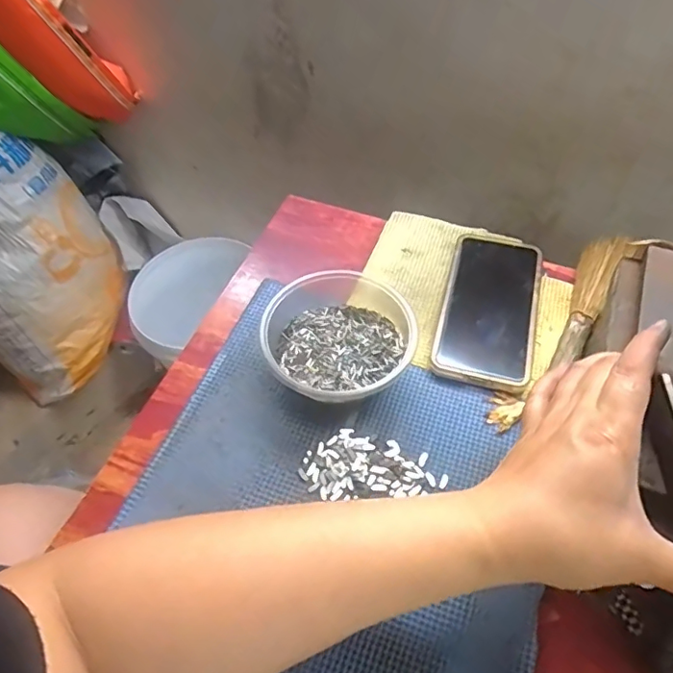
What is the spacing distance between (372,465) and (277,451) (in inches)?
2.72

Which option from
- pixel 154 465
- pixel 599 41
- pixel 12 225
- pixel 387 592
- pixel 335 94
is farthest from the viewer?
pixel 12 225

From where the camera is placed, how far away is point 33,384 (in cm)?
101.6

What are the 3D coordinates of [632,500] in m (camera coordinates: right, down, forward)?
(0.139, 0.077, 0.255)

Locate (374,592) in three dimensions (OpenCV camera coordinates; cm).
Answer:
(1.8, 12.2, 25.7)

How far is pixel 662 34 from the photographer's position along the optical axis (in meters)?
0.461

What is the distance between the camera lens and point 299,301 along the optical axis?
0.436m

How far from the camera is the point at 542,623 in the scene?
0.335 meters

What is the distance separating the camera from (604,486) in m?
0.253

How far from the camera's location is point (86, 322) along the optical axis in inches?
39.44

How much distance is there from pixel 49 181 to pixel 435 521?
35.65 inches

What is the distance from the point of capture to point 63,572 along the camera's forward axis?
246 millimetres

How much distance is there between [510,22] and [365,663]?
55.1 centimetres

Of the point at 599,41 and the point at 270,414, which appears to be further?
the point at 599,41

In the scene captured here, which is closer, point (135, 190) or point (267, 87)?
point (267, 87)

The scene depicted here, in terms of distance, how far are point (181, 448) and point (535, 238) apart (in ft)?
1.650

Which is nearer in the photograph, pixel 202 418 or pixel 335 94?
pixel 202 418

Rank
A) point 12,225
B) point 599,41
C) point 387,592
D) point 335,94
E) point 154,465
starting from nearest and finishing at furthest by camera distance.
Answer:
point 387,592 → point 154,465 → point 599,41 → point 335,94 → point 12,225

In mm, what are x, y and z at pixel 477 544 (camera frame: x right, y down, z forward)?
(66, 98, 256)

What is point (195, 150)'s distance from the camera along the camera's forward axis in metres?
1.003

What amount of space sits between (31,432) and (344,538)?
966 millimetres

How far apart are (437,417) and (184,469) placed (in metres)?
0.190

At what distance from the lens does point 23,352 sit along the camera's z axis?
979mm
